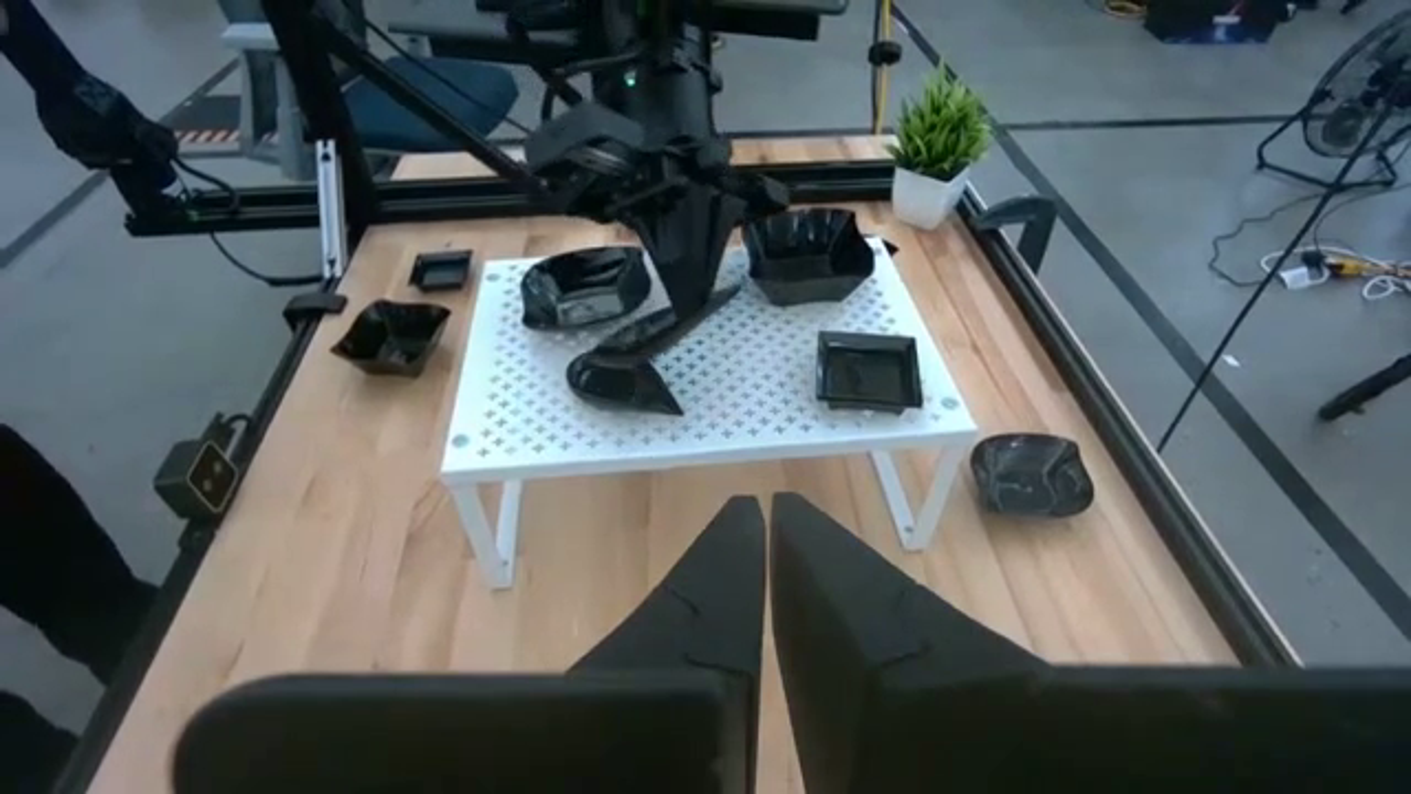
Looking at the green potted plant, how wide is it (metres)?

0.085 m.

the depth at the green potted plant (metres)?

0.758 m.

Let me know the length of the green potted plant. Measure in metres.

0.151 m.

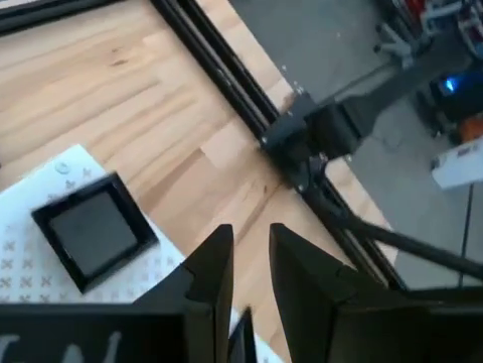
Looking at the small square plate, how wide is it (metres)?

0.064 m.

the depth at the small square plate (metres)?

0.227 m.

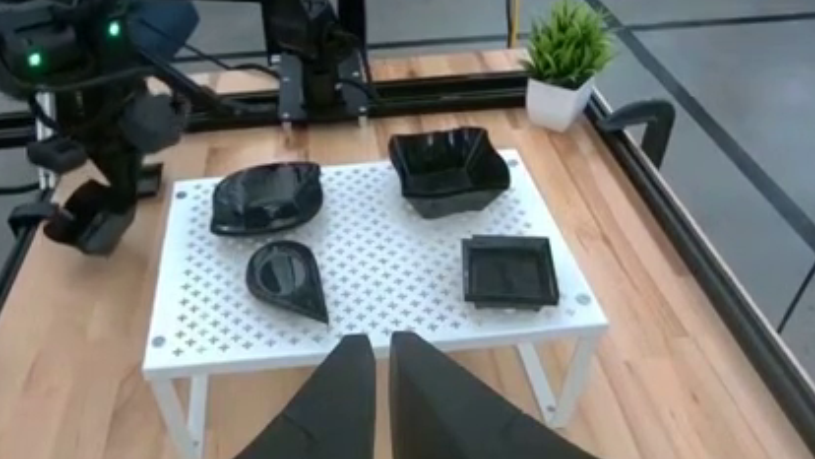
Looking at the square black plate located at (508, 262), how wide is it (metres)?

0.063 m.

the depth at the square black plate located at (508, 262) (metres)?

0.459 m.

